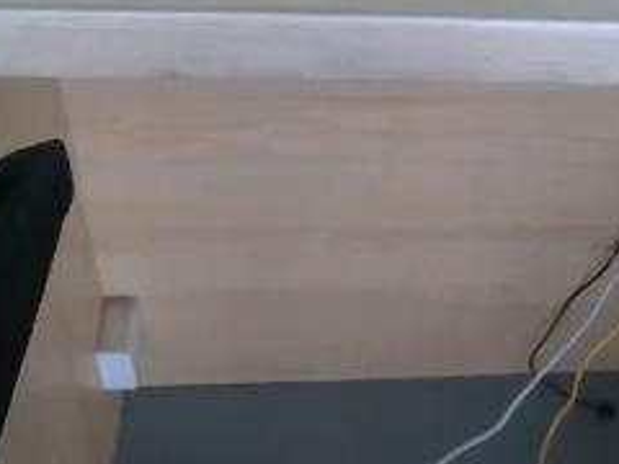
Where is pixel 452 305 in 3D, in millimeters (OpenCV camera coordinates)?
(184, 97, 1106)

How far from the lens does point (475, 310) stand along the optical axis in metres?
1.113

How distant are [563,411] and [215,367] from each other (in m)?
0.493

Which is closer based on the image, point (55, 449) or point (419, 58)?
point (419, 58)

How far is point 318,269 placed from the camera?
1036mm

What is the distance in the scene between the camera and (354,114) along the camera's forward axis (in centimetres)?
85.3

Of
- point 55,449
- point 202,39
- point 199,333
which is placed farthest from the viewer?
point 199,333

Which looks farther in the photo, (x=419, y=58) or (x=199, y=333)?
(x=199, y=333)

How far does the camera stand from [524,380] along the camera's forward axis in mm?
1225

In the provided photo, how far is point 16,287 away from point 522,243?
95.2 centimetres

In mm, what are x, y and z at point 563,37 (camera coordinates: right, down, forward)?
(64, -49, 211)

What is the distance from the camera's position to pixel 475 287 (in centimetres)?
108.0

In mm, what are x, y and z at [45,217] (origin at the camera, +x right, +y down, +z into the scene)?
(-39, -2, 125)

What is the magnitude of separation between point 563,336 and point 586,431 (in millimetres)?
141

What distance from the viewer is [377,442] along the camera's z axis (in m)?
1.161

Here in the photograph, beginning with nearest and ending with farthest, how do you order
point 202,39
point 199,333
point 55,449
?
point 202,39, point 55,449, point 199,333

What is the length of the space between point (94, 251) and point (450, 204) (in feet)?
1.339

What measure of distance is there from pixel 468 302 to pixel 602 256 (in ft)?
0.587

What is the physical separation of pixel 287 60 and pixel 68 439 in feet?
2.447

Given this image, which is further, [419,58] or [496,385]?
[496,385]

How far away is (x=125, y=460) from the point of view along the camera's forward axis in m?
1.123

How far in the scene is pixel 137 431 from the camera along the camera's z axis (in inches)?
45.09

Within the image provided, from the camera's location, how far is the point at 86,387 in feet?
3.106
